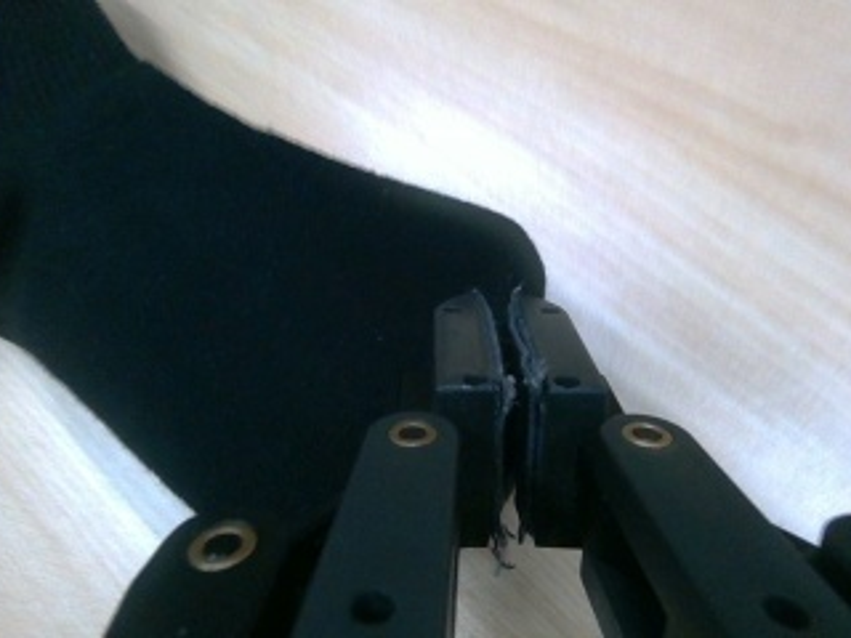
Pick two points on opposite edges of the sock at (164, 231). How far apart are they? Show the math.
Real size ~ 9.6 cm
Endpoints: (78, 396), (225, 115)
Size in pixels = sqrt((225 - 78)**2 + (396 - 115)**2) = 317 px
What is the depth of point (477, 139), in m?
0.20
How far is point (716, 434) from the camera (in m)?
0.15
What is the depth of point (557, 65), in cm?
20.6
